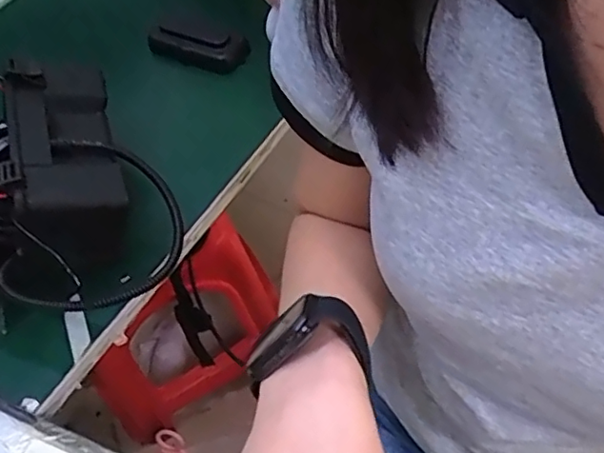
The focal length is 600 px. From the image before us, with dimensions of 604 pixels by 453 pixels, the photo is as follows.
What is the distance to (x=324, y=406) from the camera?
0.883ft

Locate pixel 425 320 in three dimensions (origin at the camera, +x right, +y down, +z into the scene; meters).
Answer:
(0.065, 0.049, 0.318)

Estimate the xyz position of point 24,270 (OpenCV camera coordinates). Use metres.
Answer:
(-0.197, 0.031, 0.428)

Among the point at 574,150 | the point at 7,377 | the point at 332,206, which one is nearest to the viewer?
the point at 574,150

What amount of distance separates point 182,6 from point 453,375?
515 millimetres

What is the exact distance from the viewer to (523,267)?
0.854 ft

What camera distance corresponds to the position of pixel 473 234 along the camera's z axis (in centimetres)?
27.2

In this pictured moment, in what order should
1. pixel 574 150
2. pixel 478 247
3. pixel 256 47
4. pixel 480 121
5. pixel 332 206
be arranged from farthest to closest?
pixel 256 47 → pixel 332 206 → pixel 478 247 → pixel 480 121 → pixel 574 150

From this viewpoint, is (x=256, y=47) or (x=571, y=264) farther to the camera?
(x=256, y=47)

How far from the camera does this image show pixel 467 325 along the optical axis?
29.9 centimetres

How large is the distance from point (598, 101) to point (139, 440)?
44.06 inches

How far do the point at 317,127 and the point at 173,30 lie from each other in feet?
1.198

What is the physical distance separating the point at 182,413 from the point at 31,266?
72.1 centimetres

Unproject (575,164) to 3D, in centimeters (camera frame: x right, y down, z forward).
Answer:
(9.9, -2.3, 21.9)

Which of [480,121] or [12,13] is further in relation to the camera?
[12,13]

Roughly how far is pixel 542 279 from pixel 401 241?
7.1cm

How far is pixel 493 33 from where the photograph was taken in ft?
0.735

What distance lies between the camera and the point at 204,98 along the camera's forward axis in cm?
61.9

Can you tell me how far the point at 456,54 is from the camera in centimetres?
24.2

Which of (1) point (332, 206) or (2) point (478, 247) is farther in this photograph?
(1) point (332, 206)

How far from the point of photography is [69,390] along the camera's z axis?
0.472 meters

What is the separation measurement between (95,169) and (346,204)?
7.83 inches

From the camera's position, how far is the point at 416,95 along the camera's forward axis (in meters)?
0.265
